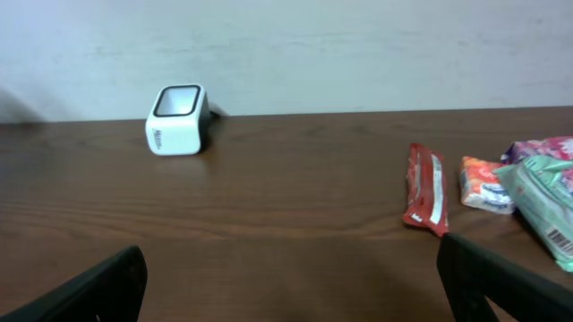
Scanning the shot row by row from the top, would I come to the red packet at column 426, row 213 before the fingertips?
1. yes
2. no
1
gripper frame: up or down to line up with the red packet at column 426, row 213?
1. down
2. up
1
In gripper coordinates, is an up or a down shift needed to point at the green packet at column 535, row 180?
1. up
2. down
2
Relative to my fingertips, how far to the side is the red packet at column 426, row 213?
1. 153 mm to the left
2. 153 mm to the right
2
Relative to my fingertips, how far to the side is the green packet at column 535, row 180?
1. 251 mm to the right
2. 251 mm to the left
1
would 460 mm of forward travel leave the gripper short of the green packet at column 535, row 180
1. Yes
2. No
2
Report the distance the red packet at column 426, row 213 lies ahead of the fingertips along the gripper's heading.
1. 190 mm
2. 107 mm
1
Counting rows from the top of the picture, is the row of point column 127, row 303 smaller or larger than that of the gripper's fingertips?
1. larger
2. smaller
1
